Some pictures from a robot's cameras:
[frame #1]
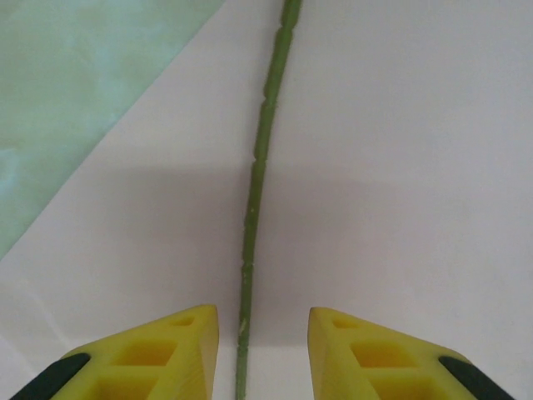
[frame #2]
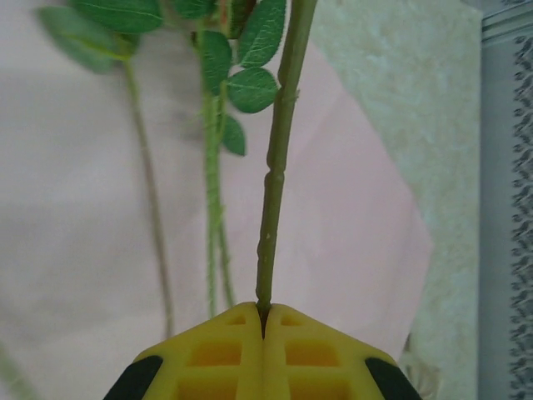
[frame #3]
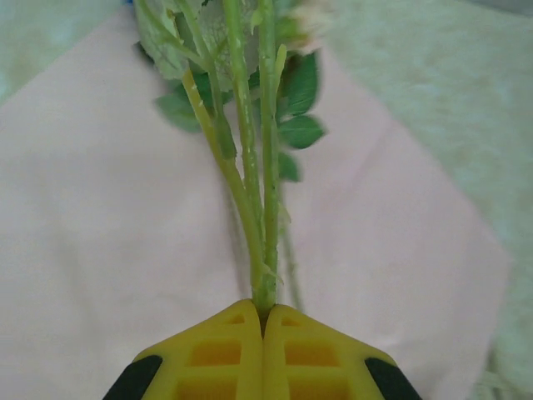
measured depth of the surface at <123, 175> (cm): 25.9
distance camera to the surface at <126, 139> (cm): 26.2
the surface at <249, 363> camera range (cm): 6.2
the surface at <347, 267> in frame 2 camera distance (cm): 34.4
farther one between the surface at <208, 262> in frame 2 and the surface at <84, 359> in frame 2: surface at <208, 262> in frame 2
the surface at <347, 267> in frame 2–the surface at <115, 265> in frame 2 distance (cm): 23.2
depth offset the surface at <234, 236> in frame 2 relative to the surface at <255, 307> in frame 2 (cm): 17.0
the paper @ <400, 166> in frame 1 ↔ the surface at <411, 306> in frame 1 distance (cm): 5.5
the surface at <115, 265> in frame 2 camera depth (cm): 20.5
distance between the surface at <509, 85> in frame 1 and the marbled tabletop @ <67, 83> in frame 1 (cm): 12.8
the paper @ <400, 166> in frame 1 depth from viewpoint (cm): 10.2
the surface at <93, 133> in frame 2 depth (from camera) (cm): 19.5
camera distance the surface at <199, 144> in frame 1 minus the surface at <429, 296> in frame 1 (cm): -2.0
